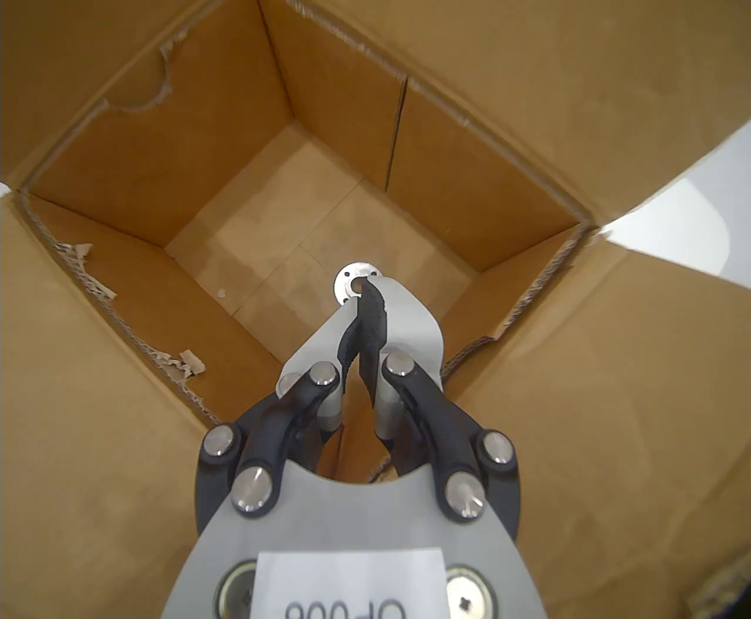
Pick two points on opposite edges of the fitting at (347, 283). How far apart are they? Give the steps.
Real size: about 5.2 cm
Edges: (335, 296), (369, 263)
Apparent size = sqrt((369 - 335)^2 + (296 - 263)^2) = 47 px
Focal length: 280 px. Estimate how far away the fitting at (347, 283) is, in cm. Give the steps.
Distance from the camera = focal length * real size / apparent size = 280 * 5.2 / 47 = 31.0 cm
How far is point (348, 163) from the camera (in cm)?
32.7
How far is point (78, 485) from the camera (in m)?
0.130
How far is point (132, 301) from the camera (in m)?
0.185
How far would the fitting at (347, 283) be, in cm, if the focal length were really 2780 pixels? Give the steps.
Distance from the camera = focal length * real size / apparent size = 2780 * 5.2 / 47 = 307.6 cm
